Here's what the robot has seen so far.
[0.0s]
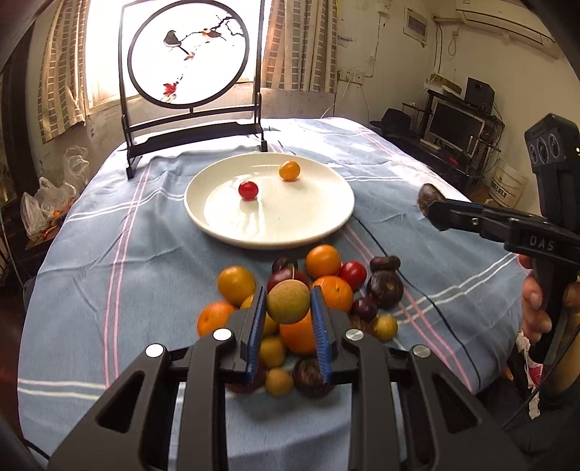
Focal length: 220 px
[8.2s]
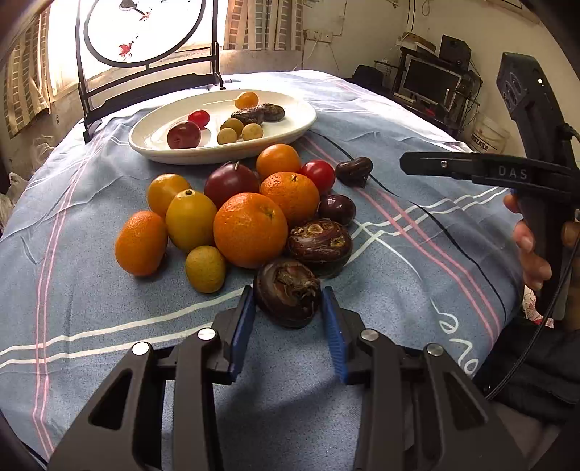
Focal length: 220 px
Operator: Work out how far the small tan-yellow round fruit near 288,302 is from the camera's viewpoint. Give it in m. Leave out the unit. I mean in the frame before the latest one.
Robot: 0.110
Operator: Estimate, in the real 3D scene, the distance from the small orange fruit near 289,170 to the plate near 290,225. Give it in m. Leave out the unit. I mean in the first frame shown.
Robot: 0.124
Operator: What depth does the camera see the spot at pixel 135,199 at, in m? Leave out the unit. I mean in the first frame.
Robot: 0.339
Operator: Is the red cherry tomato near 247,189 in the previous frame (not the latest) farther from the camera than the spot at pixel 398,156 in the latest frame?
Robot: Yes.
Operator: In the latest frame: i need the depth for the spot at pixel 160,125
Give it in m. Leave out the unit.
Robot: 0.269
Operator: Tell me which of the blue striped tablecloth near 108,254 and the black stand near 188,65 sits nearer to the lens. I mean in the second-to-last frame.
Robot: blue striped tablecloth
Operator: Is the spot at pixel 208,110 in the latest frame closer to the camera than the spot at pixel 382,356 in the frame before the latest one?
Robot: No.
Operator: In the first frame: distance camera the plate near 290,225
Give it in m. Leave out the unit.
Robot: 0.308
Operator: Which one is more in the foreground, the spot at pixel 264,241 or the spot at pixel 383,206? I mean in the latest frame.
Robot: spot at pixel 264,241
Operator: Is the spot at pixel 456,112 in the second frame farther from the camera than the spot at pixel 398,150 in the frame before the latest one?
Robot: Yes.
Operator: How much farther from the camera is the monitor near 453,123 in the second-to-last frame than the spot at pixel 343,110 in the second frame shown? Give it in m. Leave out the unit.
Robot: 0.696
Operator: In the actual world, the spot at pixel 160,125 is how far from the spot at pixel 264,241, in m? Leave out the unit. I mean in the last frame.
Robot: 0.293
